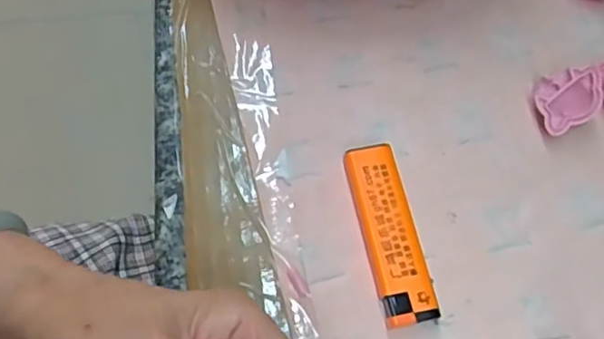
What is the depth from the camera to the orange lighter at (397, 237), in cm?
27.4
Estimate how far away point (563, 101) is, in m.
0.293
